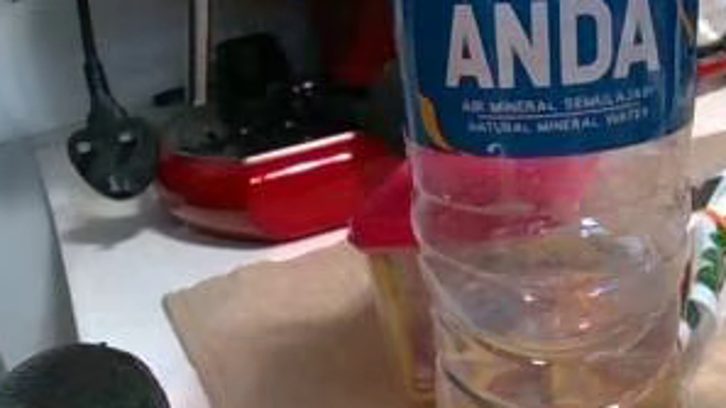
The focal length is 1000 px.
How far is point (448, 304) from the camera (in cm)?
21.4
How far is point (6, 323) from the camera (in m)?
0.655
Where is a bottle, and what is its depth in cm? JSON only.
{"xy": [556, 142], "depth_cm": 18.6}
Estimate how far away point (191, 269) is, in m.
0.479
